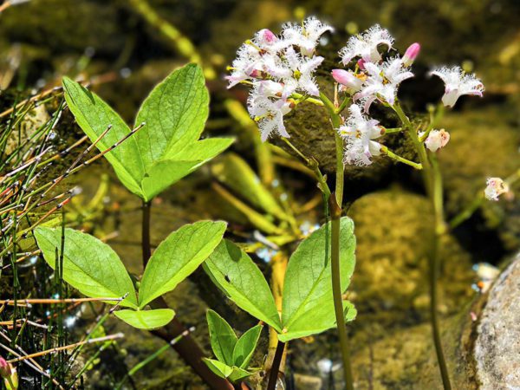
How far should the jaws open to grab the flower cluster located at (386, 91)? No need to be exact. Tell me briefly. -> That'd be about 6 cm.
How wide should I open the fingers to get around the leaf blade located at (315, 281)? No need to be exact. Tell me briefly. -> Maybe 3 cm.
How much length does the leaf blade located at (315, 281) have? No need to be exact. Tell me briefly. -> Roughly 6 cm at its longest.
